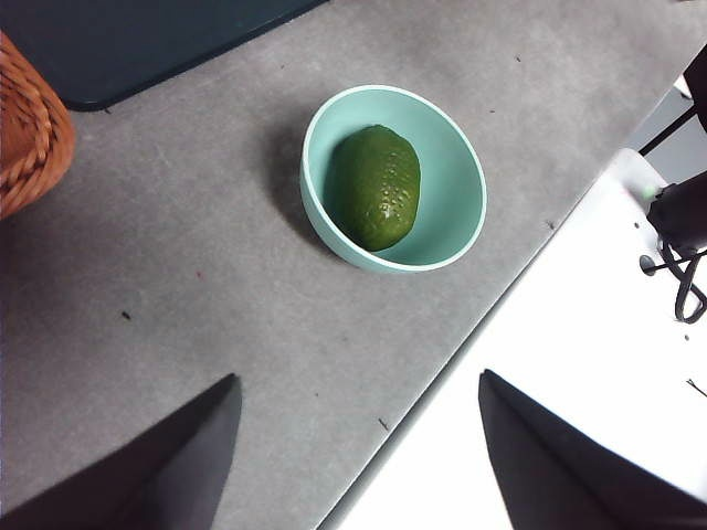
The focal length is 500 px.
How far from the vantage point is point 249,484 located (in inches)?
10.51

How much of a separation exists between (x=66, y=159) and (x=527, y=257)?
31.4 centimetres

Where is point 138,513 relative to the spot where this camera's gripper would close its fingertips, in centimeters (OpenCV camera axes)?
(-3.5, 0.8, -4.6)

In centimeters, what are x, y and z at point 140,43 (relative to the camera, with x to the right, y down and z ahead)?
(-13.6, -13.7, 31.1)

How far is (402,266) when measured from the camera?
27.5cm

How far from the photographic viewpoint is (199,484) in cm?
9.7

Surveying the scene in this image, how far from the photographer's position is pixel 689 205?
44.1 cm

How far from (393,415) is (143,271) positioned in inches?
6.68

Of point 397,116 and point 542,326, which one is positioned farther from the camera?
point 542,326

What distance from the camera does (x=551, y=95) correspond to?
18.27 inches

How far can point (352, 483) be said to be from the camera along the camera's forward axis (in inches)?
11.38

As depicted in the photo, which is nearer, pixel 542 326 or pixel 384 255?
pixel 384 255

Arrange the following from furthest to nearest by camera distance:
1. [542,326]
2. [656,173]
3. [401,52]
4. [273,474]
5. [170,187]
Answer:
1. [656,173]
2. [401,52]
3. [542,326]
4. [170,187]
5. [273,474]

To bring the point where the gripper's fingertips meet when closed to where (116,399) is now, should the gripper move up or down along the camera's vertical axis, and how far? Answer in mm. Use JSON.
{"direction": "down", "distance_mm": 37}

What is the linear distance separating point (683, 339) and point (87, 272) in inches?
18.16

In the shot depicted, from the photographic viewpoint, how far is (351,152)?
0.314 m

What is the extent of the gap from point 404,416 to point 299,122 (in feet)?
0.685

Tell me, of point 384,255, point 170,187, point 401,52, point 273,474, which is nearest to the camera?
point 273,474

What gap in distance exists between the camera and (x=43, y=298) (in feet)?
0.831

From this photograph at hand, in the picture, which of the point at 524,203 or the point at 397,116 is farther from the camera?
the point at 524,203

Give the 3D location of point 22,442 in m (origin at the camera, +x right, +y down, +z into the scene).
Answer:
(-0.157, 0.082, 0.233)

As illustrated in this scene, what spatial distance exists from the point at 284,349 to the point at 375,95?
0.166 metres

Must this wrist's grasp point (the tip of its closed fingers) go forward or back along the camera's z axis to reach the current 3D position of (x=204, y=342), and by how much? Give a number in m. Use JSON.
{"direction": "forward", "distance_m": 0.155}

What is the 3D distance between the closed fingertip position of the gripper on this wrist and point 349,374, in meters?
0.188

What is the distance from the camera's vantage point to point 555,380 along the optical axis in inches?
14.52

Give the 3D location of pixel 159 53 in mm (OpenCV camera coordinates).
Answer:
(-126, -132, 314)

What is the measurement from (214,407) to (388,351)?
0.742 feet
